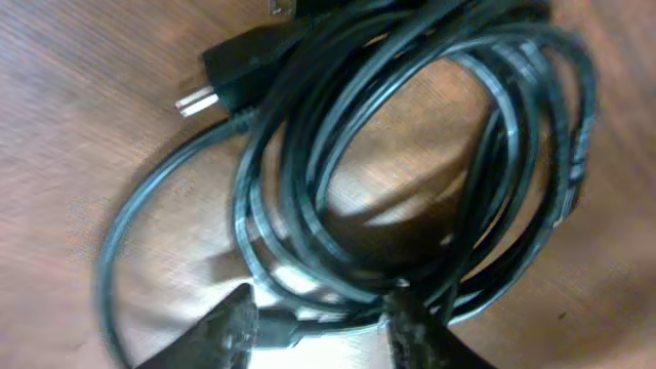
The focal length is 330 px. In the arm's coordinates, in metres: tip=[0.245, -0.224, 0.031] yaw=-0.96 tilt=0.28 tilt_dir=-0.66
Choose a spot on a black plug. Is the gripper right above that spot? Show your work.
Black plug: pixel (241, 67)
Where the gripper would land: (305, 249)
Offset right in the image ~ -0.018 m
Offset up in the image ~ 0.063 m
Image right, in the arm's axes = (cos(yaw), sin(yaw)) = (cos(-0.96), sin(-0.96)) = (0.574, -0.819)
Image up, in the arm's axes = (-sin(yaw), cos(yaw)) = (0.819, 0.574)
Move = offset right * image right + offset up * image up = -0.018 * (0.574, -0.819) + 0.063 * (0.819, 0.574) = (0.041, 0.051) m
Target = tip + move = (0.245, -0.224) + (0.041, 0.051) = (0.286, -0.173) m
Length of the move = sqrt(0.041**2 + 0.051**2) = 0.065 m
Lined up (within 0.02 m)? 0.065 >= 0.02, so no
